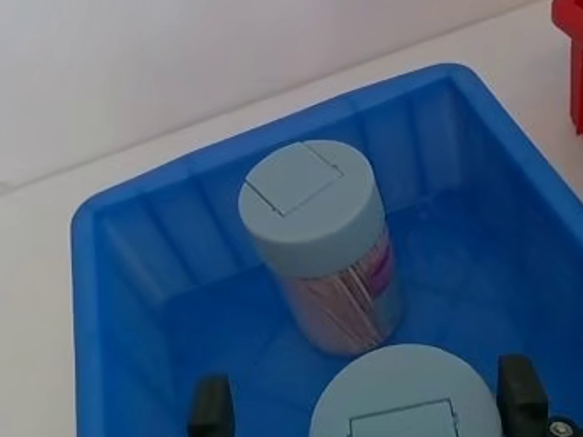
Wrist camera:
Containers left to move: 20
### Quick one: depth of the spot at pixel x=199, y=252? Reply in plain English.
Looks like 30.2 centimeters.

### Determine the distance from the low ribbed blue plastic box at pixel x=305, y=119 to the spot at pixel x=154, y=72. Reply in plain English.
They're about 12.3 centimeters apart.

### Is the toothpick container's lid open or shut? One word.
Shut

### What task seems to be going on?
Moving containers into or out of a bin

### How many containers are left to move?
There are 20 containers left to move.

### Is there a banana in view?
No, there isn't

